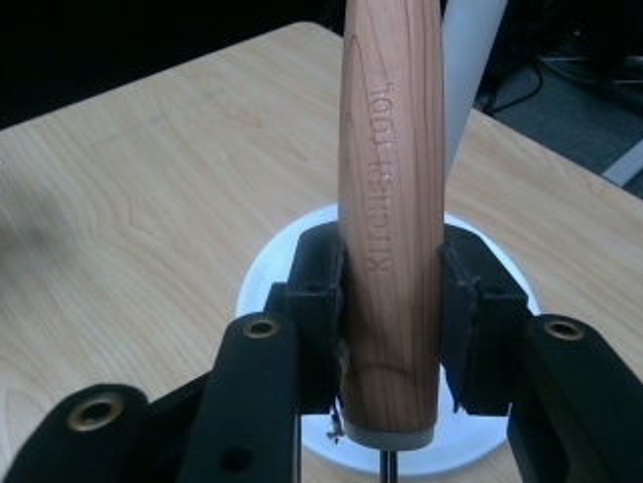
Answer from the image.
[request] Estimate the depth separation of the surface at (491, 246) relative to the engraved wooden utensil handle at (390, 202). [inches] Roughly is fine. Tell me briefly.
[reply] 10 inches, approximately.
[request] I'd like the distance from the camera to the surface at (167, 383). [inches] Roughly is fine. Tell me briefly.
[reply] The depth is 11 inches.
[request] Give me the range from the camera to the surface at (487, 409). [inches] Roughly is fine. Tell me briefly.
[reply] The camera is 3 inches from the surface at (487, 409).
[request] Work out how far the surface at (439, 351) is from the camera's viewpoint. [inches] Roughly is fine. Tell me briefly.
[reply] Looks like 4 inches.
[request] Is the surface at (408, 429) at a shallower depth than the surface at (209, 75)?
[reply] yes
